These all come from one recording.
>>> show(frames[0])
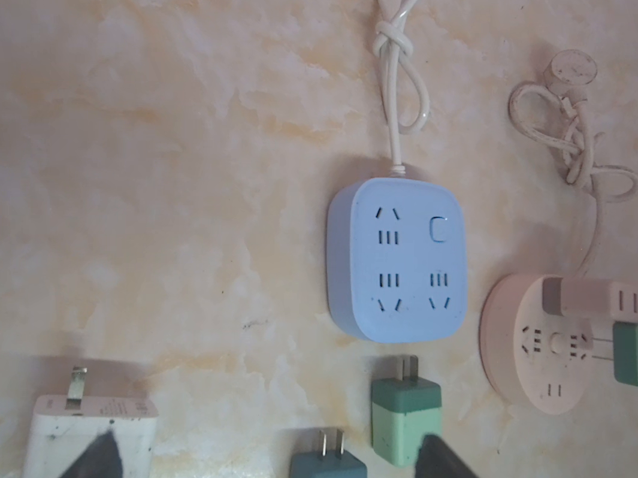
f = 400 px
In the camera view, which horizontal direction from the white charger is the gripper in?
right
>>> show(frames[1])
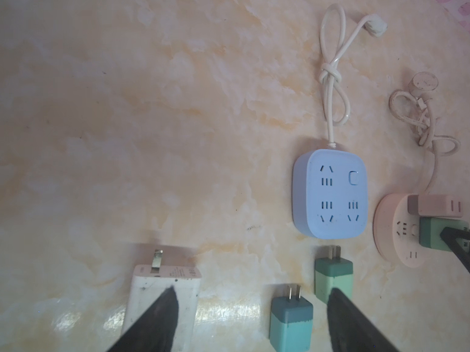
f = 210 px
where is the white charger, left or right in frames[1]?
left
